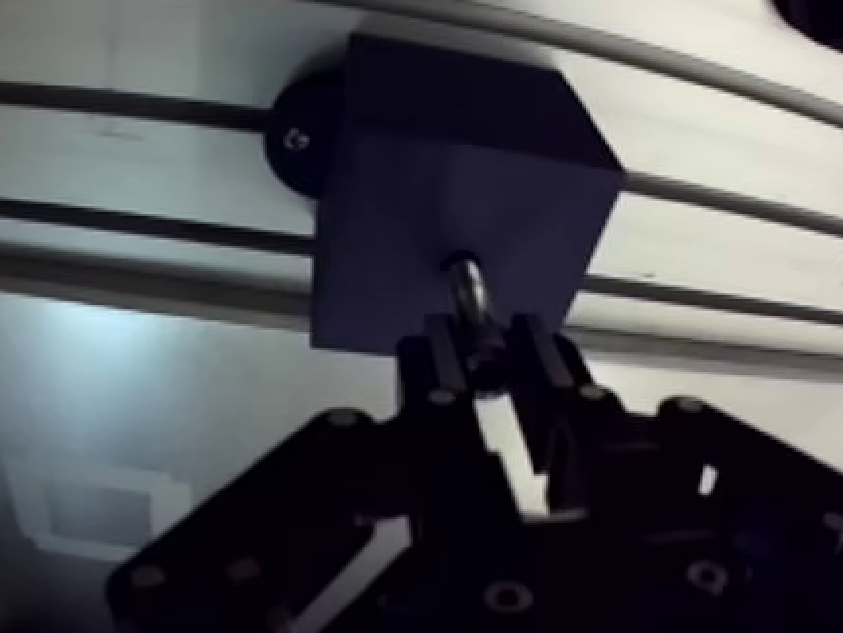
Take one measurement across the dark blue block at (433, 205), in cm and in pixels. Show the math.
Real size ≈ 7.7 cm
Edge pixels: (324, 187), (599, 234)
Apparent size = √((599 − 324)² + (234 − 187)²) = 279 px
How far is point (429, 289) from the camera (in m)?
0.212
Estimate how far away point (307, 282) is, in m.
0.300
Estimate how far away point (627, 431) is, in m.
0.120
